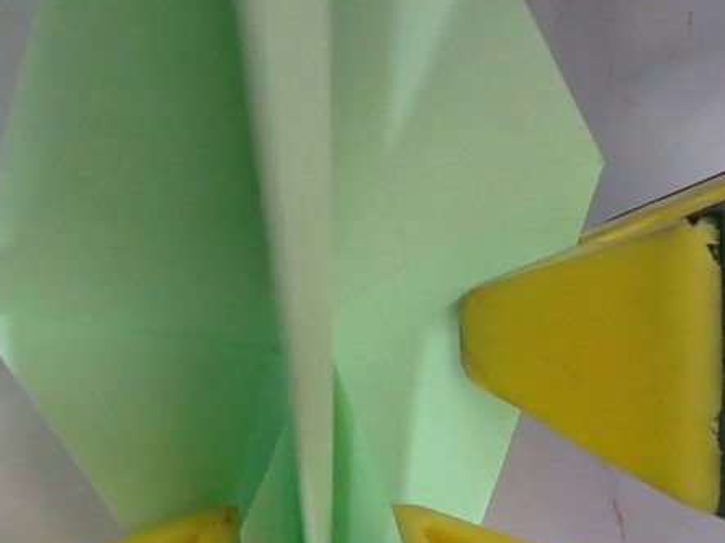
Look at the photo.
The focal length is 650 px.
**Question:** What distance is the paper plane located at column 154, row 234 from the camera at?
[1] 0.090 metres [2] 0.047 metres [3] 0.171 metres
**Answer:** 1

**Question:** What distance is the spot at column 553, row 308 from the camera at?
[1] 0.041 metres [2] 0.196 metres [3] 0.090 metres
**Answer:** 3

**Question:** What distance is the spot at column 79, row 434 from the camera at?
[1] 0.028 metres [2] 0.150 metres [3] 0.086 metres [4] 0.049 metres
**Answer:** 3

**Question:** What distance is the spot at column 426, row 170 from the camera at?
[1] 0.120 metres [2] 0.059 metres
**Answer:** 1

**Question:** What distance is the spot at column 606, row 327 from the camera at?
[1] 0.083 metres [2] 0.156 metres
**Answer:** 1

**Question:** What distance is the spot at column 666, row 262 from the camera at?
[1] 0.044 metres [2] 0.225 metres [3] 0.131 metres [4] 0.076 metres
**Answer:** 4

